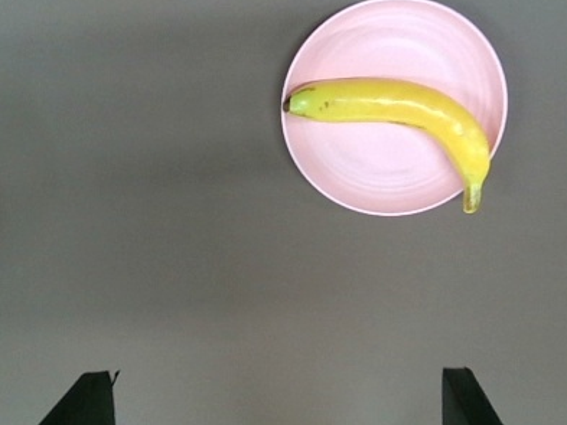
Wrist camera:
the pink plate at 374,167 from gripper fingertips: 37.3cm.
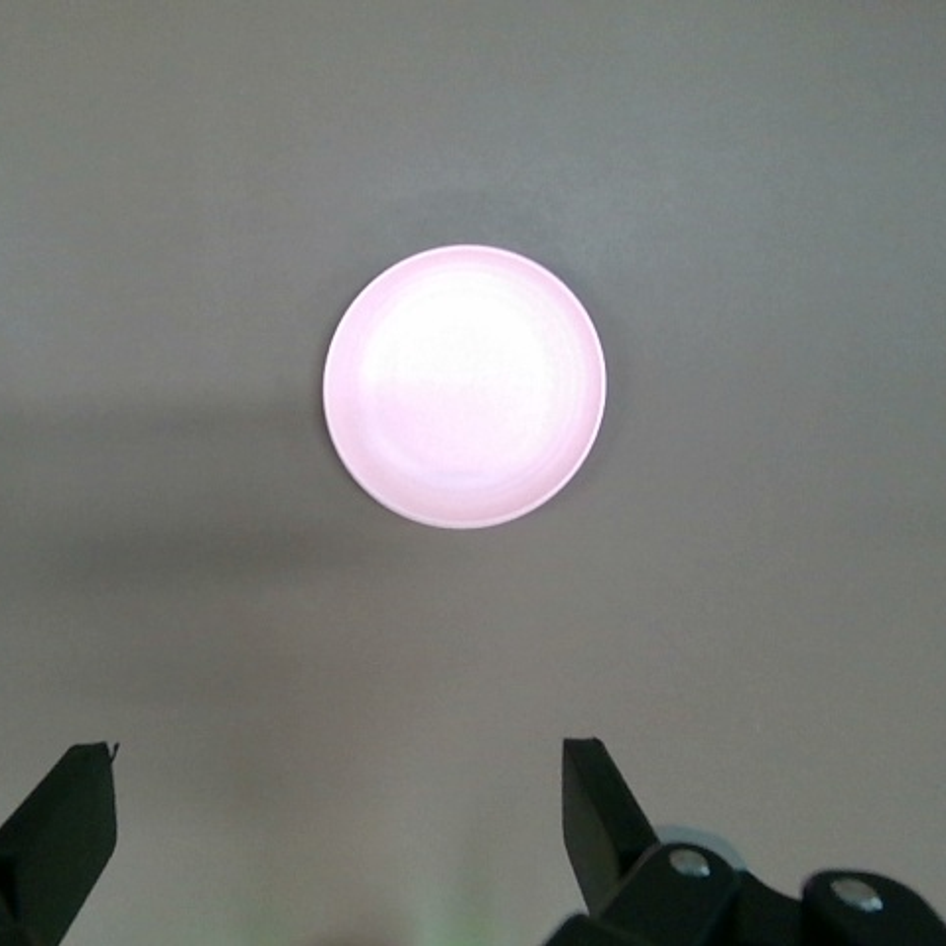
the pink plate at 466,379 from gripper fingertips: 40.8cm.
